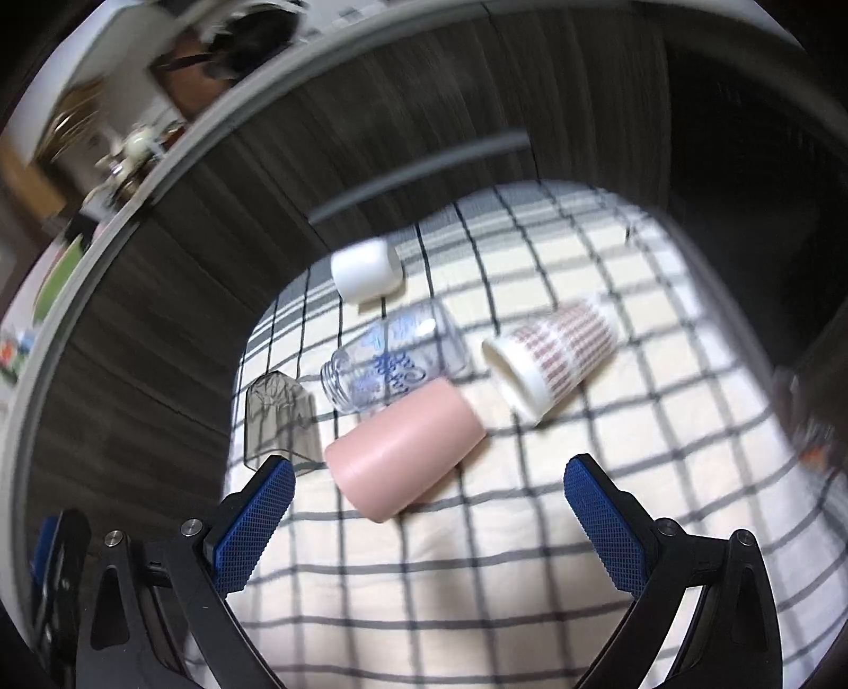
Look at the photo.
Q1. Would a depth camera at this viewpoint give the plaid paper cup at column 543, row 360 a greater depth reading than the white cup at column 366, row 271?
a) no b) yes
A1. a

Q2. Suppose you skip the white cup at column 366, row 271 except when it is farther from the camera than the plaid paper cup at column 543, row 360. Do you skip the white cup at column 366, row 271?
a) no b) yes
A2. a

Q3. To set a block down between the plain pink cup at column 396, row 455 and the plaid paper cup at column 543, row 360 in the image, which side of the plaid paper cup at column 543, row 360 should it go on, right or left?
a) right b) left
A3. b

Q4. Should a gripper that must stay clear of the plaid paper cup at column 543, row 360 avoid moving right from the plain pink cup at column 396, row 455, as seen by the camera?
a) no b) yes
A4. b

